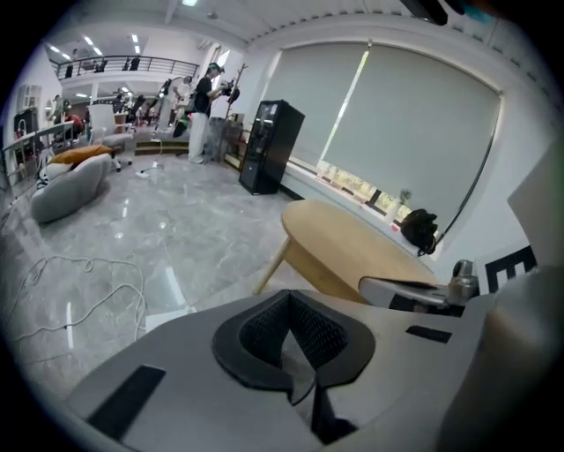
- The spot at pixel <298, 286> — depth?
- The camera is 28.8 inches from the spot at pixel <298, 286>.
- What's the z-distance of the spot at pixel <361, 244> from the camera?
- It's roughly 17.1 inches from the lens.
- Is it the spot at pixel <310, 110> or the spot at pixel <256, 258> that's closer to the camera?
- the spot at pixel <256, 258>
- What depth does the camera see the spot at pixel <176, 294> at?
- 17.8 inches from the camera.
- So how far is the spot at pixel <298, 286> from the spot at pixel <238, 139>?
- Roughly 106.1 inches in a straight line.
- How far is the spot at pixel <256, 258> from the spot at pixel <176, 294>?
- That's roughly 18.4 inches.
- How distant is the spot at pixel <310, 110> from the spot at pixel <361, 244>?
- That's roughly 78.2 inches.
